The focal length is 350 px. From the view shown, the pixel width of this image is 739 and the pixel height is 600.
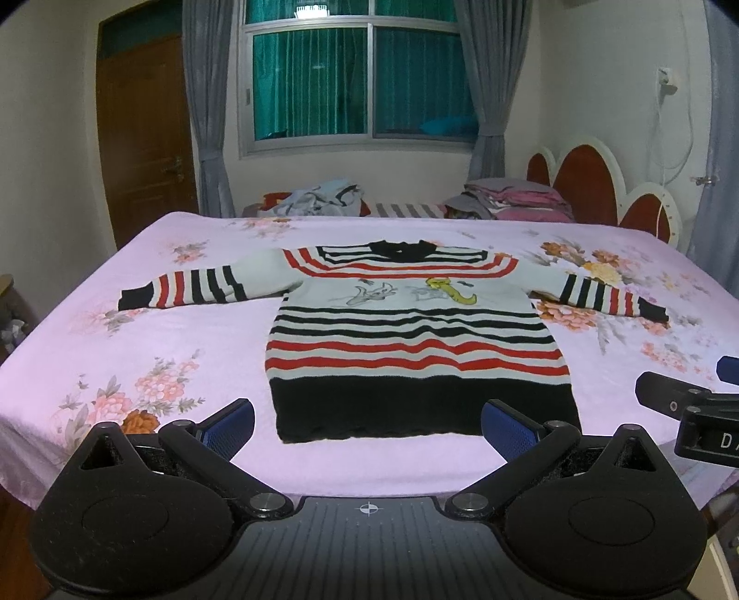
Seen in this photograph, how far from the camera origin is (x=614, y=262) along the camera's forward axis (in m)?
0.775

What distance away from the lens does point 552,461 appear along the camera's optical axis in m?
0.072

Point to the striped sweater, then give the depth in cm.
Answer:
(416, 342), 48.6 cm

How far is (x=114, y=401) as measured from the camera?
0.351 meters

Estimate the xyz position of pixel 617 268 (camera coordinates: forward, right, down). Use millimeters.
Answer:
(744, 661, -136)

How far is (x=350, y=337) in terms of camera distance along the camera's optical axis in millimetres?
492

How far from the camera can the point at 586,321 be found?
1.773 ft

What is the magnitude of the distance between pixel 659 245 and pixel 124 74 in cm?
330.1

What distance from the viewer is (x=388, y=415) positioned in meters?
0.370

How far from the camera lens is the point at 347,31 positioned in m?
1.720

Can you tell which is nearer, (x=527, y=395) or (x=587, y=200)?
(x=527, y=395)

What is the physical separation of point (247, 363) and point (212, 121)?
2076mm

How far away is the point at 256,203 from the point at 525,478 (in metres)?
2.392

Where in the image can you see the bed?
(139,333)

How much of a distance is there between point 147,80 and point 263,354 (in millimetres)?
2538

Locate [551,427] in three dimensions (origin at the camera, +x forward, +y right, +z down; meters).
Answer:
(0.092, 0.055, 0.033)

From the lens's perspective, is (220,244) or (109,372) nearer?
(109,372)

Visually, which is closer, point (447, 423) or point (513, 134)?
point (447, 423)

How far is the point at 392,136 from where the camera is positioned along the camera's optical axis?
2.136 metres
